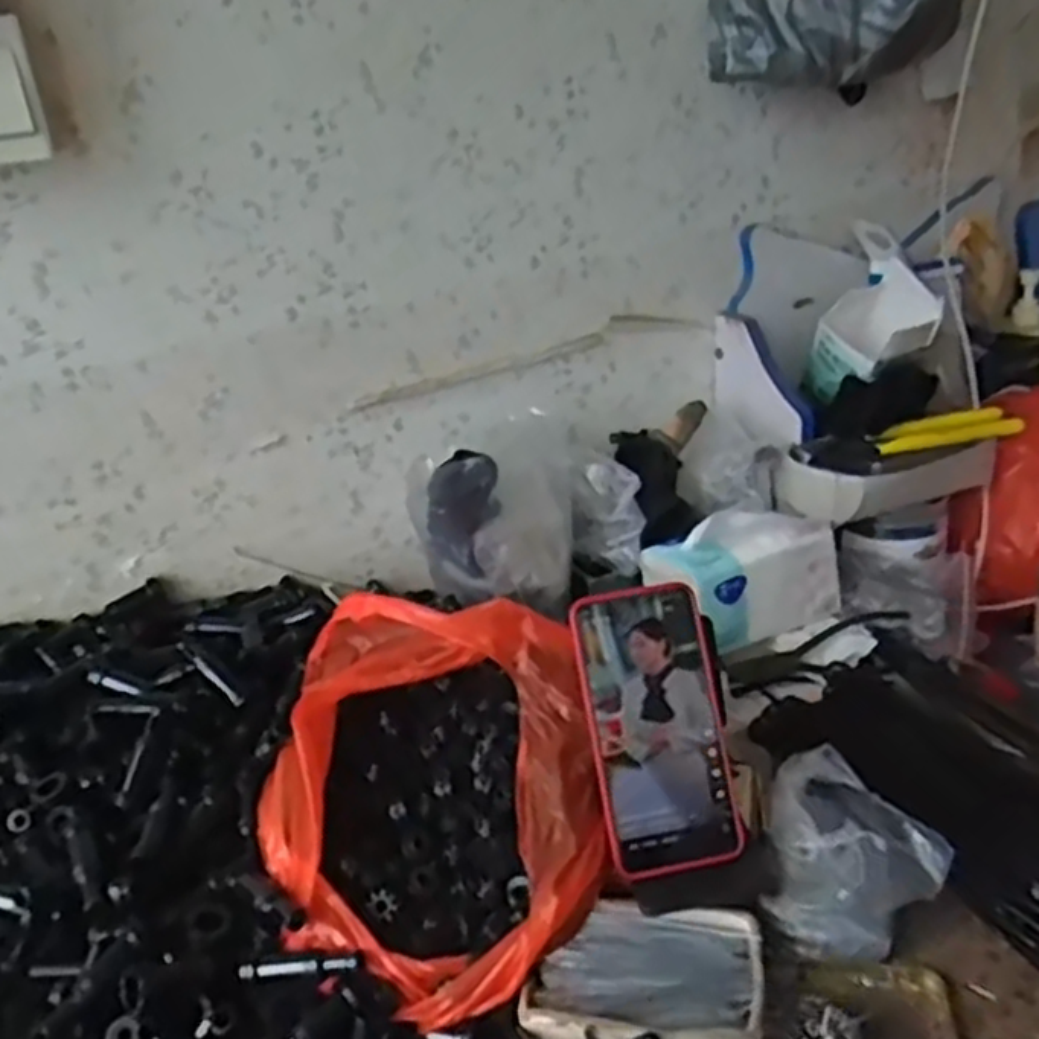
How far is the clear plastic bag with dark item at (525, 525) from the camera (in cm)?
83.9
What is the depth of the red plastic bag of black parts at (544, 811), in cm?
59.4
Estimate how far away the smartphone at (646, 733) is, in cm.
57.5
